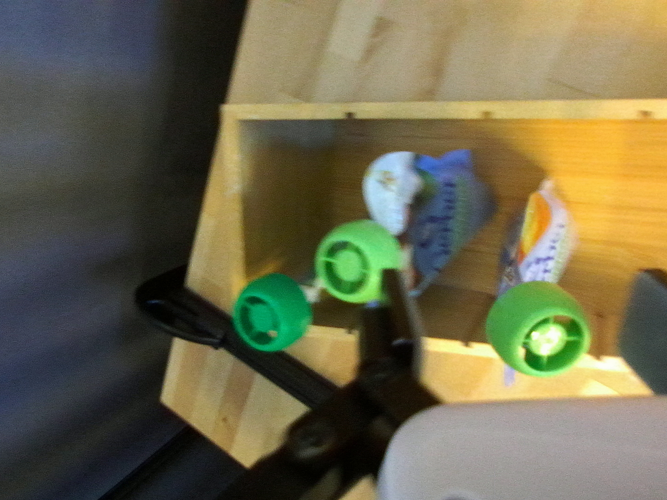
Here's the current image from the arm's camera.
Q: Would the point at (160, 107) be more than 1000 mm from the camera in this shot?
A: no
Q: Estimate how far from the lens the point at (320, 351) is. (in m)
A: Roughly 0.410 m.
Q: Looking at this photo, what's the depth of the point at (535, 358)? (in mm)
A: It's about 192 mm away.
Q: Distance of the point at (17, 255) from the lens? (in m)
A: Approximately 0.461 m.
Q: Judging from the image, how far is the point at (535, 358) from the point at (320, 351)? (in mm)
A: I'd say 240 mm.
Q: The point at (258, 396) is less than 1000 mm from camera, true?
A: yes
